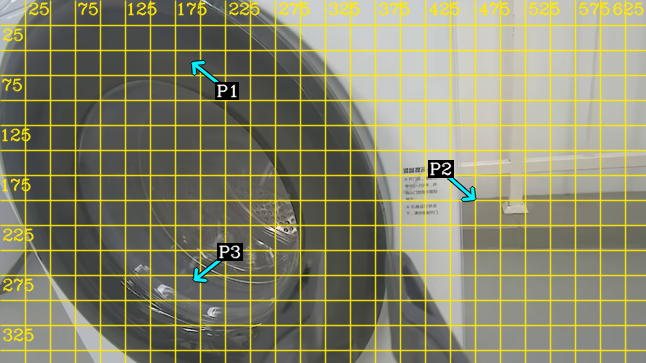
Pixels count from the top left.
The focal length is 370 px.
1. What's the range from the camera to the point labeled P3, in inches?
Approximately 19.3 inches.
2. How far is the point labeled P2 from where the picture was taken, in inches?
Roughly 45.3 inches from the viewpoint.
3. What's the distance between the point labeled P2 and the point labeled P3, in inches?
They're about 36.6 inches apart.
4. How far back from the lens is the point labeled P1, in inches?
12.4 inches.
